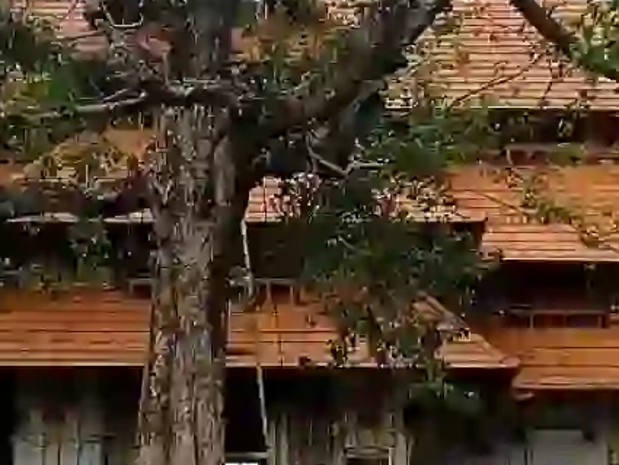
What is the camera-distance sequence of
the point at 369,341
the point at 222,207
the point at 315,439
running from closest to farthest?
1. the point at 222,207
2. the point at 369,341
3. the point at 315,439

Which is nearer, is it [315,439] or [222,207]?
[222,207]

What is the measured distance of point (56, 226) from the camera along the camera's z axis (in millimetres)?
15155

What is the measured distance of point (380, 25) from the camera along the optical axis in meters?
11.4

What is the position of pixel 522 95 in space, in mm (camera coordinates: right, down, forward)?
(1732, -1116, 16616)

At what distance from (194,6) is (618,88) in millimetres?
10727

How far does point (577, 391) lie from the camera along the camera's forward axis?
66.0ft

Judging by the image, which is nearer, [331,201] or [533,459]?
[331,201]

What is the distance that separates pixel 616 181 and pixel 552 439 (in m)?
3.04

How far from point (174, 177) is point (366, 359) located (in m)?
7.36

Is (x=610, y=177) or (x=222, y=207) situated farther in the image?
(x=610, y=177)

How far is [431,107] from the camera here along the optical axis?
1284 cm

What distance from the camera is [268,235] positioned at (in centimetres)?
1436

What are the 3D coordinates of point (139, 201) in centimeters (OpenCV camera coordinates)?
(-104, -19, 1243)

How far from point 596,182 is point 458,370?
370 centimetres

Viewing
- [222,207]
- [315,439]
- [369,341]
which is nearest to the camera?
[222,207]

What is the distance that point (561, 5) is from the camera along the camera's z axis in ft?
44.5

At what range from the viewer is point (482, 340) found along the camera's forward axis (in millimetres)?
20090

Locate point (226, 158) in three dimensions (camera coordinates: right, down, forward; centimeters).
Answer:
(-49, -44, 1204)

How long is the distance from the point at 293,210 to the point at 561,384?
6645mm

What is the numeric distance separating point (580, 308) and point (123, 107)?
10.7 m

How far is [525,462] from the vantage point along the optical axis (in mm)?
20904

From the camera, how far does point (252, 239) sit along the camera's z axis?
1474 centimetres
